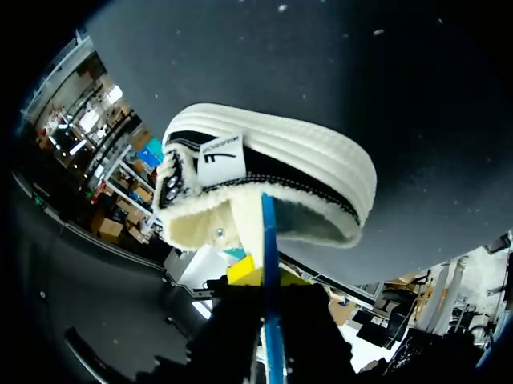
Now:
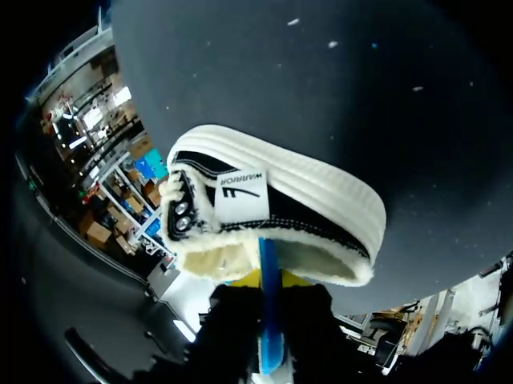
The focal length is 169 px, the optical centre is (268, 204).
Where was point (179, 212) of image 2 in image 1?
[170, 185]
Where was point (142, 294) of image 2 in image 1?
[159, 280]
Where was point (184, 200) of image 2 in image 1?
[175, 174]
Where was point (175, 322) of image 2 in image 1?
[193, 304]
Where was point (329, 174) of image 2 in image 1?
[308, 130]
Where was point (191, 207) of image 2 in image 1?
[180, 178]
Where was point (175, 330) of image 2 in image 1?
[194, 312]
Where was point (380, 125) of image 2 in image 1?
[347, 74]
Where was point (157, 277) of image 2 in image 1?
[173, 261]
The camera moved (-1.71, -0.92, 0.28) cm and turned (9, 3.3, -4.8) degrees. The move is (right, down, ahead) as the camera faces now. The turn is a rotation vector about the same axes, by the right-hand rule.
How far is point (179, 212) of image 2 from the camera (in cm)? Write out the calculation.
In image 1: (170, 185)
Lens distortion: too large to triangulate
Depth ~ 11.3 cm
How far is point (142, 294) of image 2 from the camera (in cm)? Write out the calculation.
In image 1: (159, 280)
Lens distortion: too large to triangulate
Depth ~ 314.2 cm
